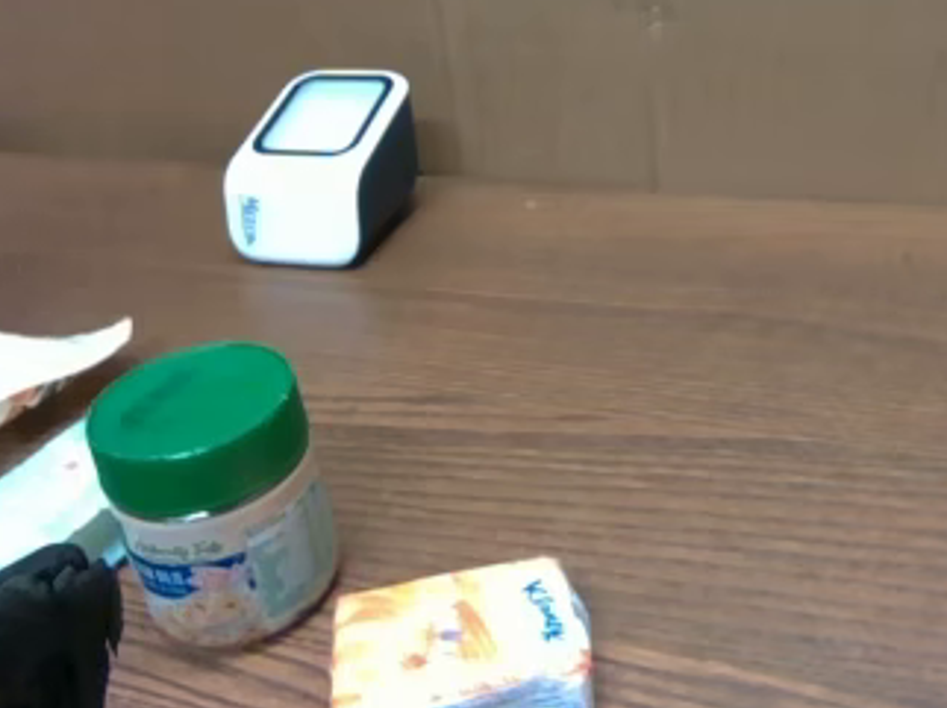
Q: left or right to line up w/ the pale green packet seen at column 42, row 506?
A: left
Q: If the gripper were to line up with the jar seen at column 207, row 459, would it shift left or right?
A: left
Q: How far forward, along the gripper's axis, is the pale green packet seen at column 42, row 506 from the tips of the jaws? (Unit: m) Leave out the unit.
A: 0.211
Q: By how much should the gripper move forward to bring its tips level with the jar seen at column 207, row 459? (Unit: m) Leave out the unit.
A: 0.162
